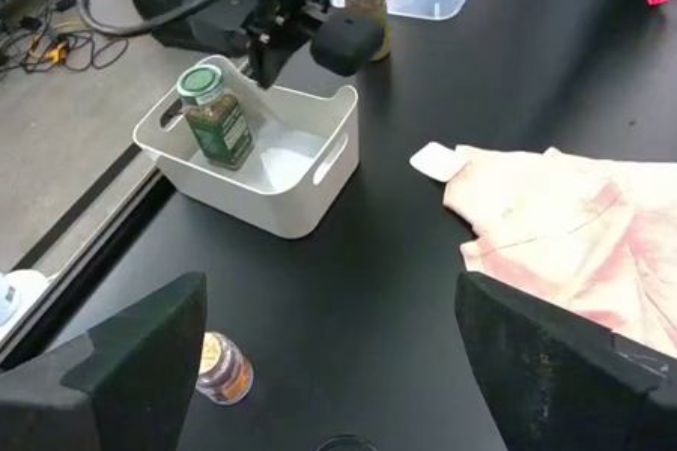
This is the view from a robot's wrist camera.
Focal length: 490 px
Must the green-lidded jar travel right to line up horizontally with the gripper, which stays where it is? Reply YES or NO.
YES.
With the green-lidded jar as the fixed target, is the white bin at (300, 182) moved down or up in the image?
up
